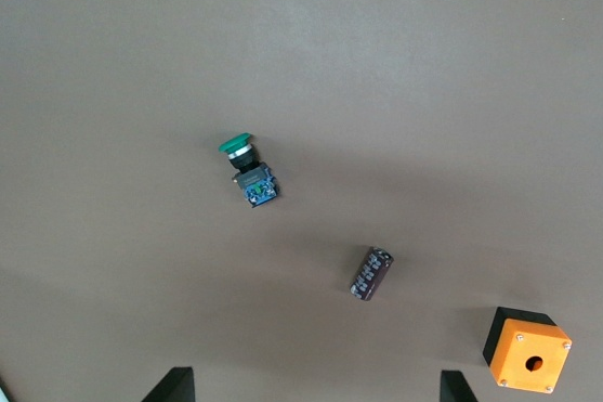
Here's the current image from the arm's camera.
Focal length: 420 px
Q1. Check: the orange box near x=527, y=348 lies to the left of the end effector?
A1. No

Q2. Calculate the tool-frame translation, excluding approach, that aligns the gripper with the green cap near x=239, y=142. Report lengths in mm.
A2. 105 mm to the left and 118 mm up

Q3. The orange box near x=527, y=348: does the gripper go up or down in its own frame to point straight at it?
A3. Down

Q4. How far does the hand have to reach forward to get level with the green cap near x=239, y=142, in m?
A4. 0.307 m

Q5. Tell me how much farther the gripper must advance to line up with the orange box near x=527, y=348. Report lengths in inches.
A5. 12.5 in

